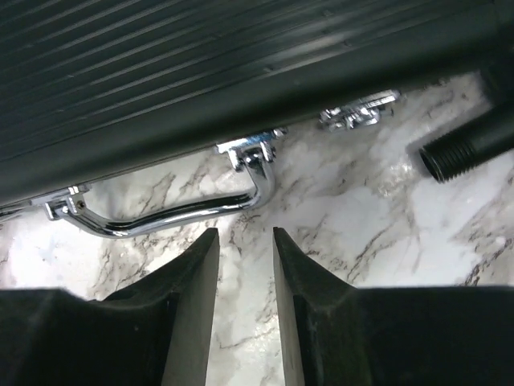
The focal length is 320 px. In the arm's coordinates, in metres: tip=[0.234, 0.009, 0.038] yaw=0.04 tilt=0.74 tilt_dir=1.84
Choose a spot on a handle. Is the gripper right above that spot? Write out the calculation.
Handle: pixel (161, 217)
Spot straight below the gripper: (258, 221)
Gap right in the picture ~ -0.057 m
Gap up in the picture ~ 0.001 m
Picture right, in the arm's axes = (cos(yaw), sin(yaw)) = (cos(0.04), sin(0.04)) = (0.999, 0.040)
Picture up, in the arm's axes = (-sin(yaw), cos(yaw)) = (-0.040, 0.999)
Move = gap right * picture right + gap up * picture up = -0.057 * (0.999, 0.040) + 0.001 * (-0.040, 0.999) = (-0.057, -0.001) m
Goal = tip + move = (0.234, 0.009) + (-0.057, -0.001) = (0.177, 0.008) m
Distance to move = sqrt((-0.057)**2 + (-0.001)**2) = 0.057 m
Lined up (within 0.02 m)? 0.057 >= 0.02, so no
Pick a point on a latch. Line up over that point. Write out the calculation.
Latch: pixel (357, 112)
Spot straight below the gripper: (258, 221)
Gap right in the picture ~ 0.047 m
Gap up in the picture ~ 0.053 m
Picture right, in the arm's axes = (cos(yaw), sin(yaw)) = (cos(0.04), sin(0.04)) = (0.999, 0.040)
Picture up, in the arm's axes = (-sin(yaw), cos(yaw)) = (-0.040, 0.999)
Move = gap right * picture right + gap up * picture up = 0.047 * (0.999, 0.040) + 0.053 * (-0.040, 0.999) = (0.045, 0.055) m
Goal = tip + move = (0.234, 0.009) + (0.045, 0.055) = (0.279, 0.064) m
Distance to move = sqrt(0.045**2 + 0.055**2) = 0.071 m
Lined up before the move (within 0.02 m)? 0.071 >= 0.02, so no
